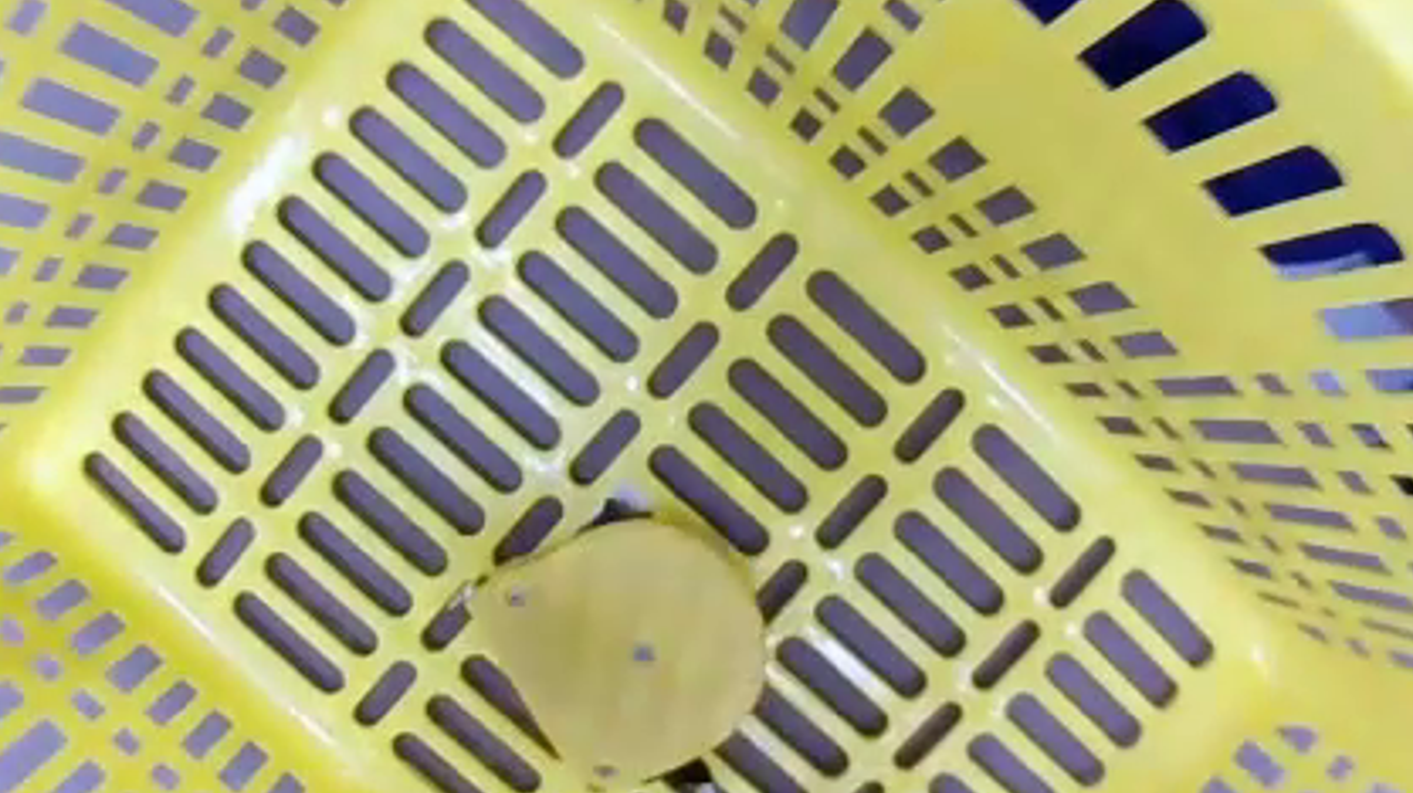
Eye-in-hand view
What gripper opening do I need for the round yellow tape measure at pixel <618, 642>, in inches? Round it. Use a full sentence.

A gripper closing on the round yellow tape measure at pixel <618, 642> needs an opening of about 2 in.

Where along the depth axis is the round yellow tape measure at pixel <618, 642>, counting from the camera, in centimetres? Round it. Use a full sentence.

The camera sees the round yellow tape measure at pixel <618, 642> at a depth of 27 cm.

